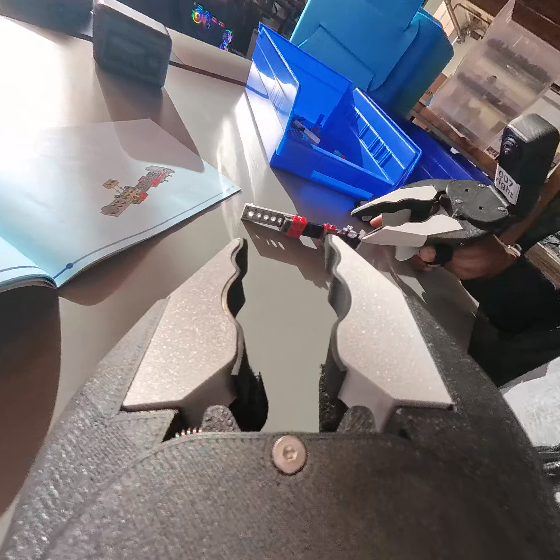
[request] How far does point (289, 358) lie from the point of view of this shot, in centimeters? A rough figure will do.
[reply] 20
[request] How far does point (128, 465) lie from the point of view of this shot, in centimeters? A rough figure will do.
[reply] 5
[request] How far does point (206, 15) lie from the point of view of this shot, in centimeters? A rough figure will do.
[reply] 266
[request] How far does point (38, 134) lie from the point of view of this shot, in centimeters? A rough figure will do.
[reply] 21
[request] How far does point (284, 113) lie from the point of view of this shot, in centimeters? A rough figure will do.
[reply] 33
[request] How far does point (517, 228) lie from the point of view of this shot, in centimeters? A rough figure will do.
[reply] 145
